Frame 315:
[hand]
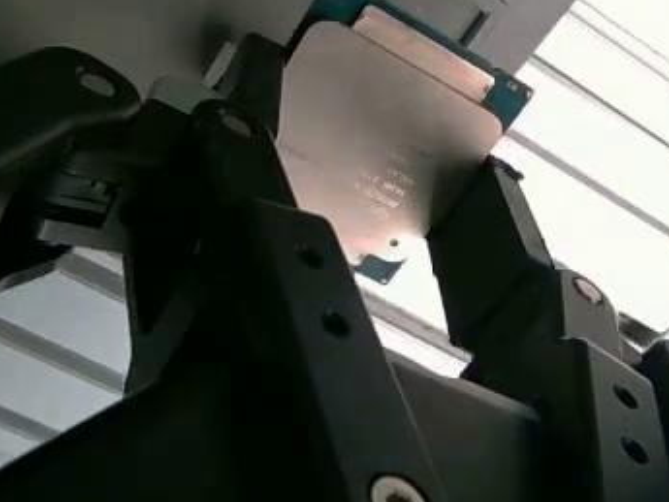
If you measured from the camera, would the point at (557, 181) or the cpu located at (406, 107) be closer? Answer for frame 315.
The cpu located at (406, 107)
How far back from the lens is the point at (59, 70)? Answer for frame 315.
About 4 inches
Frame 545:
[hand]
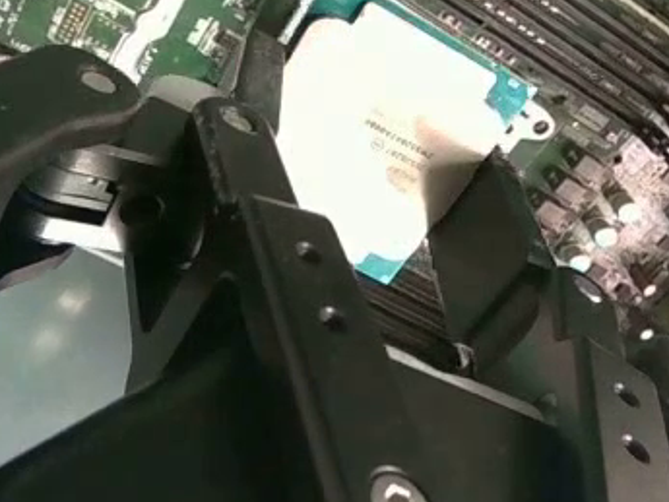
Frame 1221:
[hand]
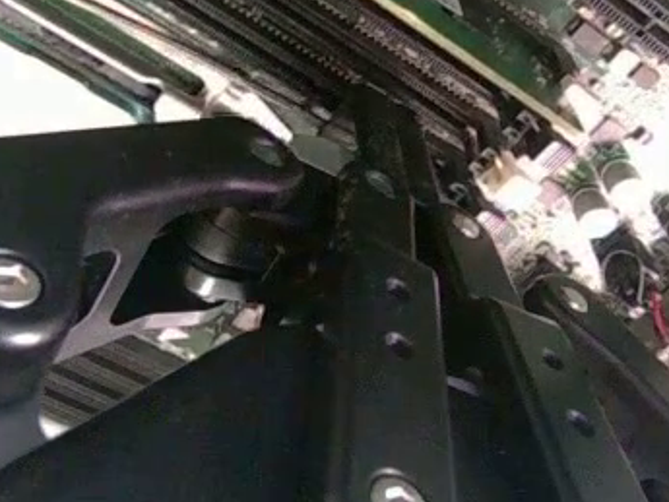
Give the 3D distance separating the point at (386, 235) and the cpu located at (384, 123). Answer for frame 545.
About 1 inch
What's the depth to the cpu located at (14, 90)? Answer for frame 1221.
About 6 inches
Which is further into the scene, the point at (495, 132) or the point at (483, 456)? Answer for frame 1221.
The point at (495, 132)
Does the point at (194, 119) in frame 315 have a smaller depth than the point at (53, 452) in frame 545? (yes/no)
No
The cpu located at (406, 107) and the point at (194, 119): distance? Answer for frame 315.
About 2 inches
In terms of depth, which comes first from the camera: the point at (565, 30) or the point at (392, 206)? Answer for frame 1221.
The point at (392, 206)
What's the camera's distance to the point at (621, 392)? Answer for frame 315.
About 4 inches
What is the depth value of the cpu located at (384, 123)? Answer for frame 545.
About 6 inches
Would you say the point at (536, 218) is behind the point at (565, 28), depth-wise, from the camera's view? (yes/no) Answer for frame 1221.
Yes
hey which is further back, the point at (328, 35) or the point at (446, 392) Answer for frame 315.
The point at (328, 35)
